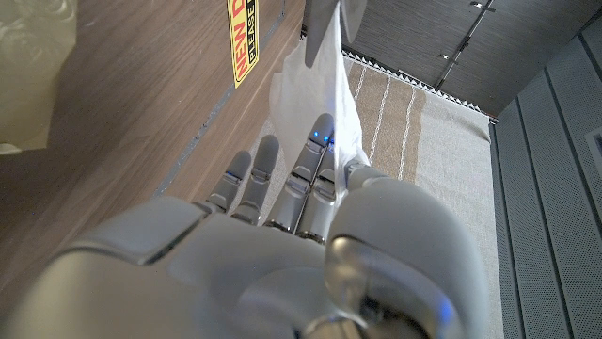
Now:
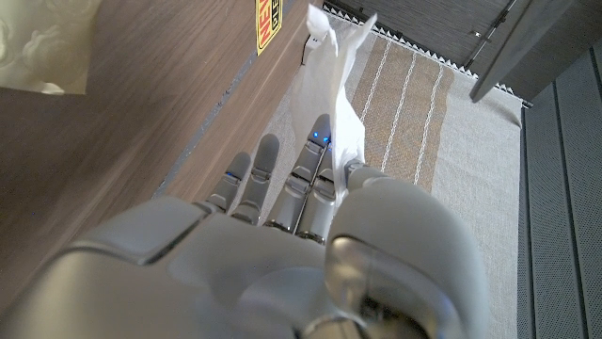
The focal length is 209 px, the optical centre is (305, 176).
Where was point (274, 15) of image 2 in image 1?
[250, 50]
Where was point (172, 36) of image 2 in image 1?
[143, 81]
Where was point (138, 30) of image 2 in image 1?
[106, 81]
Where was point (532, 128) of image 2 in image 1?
[502, 143]
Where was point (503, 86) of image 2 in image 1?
[471, 104]
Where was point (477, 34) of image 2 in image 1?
[445, 57]
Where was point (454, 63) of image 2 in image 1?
[425, 85]
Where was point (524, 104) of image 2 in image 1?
[491, 121]
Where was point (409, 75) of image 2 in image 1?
[385, 97]
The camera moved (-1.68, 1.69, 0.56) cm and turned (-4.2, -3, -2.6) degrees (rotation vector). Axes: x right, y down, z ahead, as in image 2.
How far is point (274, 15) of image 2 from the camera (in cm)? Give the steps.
In image 1: (250, 50)
Lens distortion: small, but non-square pixels can throw off triangulation
Depth by eye: about 40.1 cm
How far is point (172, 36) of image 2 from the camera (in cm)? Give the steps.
In image 1: (143, 81)
Lens distortion: small, but non-square pixels can throw off triangulation
Depth by eye: about 20.8 cm
